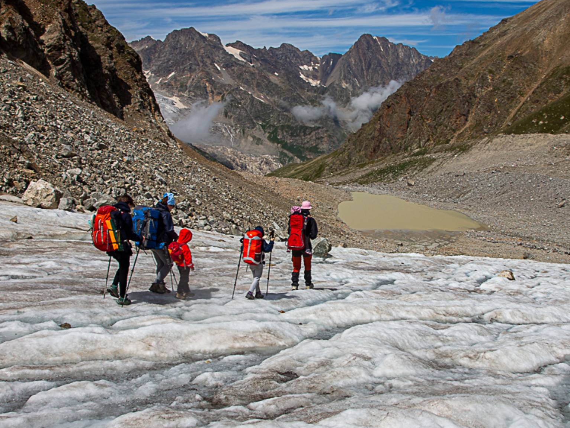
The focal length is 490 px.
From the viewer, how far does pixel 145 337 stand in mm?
8620

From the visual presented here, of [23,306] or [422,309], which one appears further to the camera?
[422,309]

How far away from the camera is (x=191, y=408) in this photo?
668 cm

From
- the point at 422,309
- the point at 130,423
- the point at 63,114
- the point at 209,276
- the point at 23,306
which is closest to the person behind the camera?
the point at 130,423

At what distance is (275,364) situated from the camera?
26.6 ft

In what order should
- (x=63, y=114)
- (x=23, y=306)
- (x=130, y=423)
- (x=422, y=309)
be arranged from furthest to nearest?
(x=63, y=114), (x=422, y=309), (x=23, y=306), (x=130, y=423)

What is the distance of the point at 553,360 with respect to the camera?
29.5 feet

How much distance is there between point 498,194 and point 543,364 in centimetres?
6099

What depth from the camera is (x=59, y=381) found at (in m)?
7.14

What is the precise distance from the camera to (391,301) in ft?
40.6

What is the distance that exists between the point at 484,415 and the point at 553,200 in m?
55.9

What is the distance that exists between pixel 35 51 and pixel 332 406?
41387 mm

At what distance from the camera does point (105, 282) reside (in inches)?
474

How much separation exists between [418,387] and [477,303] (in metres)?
6.33

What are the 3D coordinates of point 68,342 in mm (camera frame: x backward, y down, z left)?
(-8141, 2049, 3408)

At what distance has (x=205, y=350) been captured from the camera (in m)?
8.70

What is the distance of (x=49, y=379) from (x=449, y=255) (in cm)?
2643

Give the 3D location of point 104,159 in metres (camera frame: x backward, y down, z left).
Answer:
(-26.34, -2.77, 9.16)

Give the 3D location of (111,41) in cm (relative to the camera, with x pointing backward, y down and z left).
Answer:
(-5328, -1783, 1780)

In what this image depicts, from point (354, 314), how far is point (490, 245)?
29.9m

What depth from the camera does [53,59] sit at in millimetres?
41012

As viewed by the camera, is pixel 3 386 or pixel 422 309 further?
pixel 422 309
